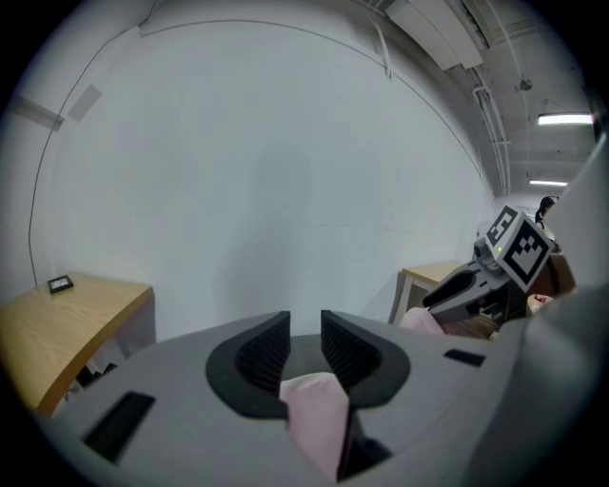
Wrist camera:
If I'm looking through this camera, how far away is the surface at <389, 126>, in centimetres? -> About 56.0 centimetres
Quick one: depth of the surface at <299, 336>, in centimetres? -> About 61.8 centimetres
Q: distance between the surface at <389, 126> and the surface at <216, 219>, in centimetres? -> About 91.2 centimetres
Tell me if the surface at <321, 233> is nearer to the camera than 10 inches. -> No
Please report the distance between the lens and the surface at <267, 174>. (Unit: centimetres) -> About 45.2 centimetres
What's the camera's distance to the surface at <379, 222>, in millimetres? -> About 640 millimetres
